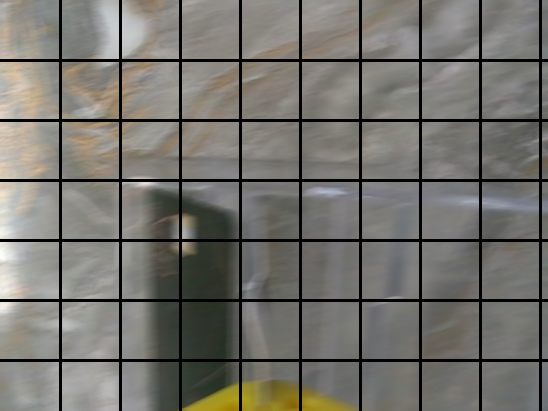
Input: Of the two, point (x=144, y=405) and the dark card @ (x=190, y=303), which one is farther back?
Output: point (x=144, y=405)
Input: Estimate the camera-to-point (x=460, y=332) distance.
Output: 16cm
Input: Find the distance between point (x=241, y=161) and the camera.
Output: 15cm
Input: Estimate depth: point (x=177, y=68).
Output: 15cm
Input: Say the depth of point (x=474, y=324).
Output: 16cm
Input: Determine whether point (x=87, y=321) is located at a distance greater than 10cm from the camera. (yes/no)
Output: yes
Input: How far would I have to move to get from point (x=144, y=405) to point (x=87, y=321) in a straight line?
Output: 4cm
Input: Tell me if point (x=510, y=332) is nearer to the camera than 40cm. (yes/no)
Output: yes
